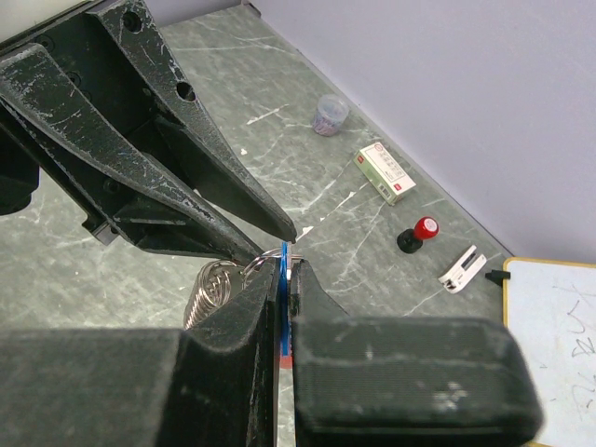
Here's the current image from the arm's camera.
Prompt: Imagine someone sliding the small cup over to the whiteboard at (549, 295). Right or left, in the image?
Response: right

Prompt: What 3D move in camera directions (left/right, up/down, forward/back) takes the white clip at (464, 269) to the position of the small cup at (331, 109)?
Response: left by 8.8 inches, up by 11.5 inches and forward by 2.1 inches

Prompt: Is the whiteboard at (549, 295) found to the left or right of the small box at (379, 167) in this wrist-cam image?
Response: right

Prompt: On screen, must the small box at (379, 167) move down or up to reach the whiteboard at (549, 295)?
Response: down

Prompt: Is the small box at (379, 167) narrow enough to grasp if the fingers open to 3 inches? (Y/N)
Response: Y

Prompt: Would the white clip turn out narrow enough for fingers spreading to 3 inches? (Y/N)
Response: Y

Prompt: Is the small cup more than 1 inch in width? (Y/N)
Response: Y

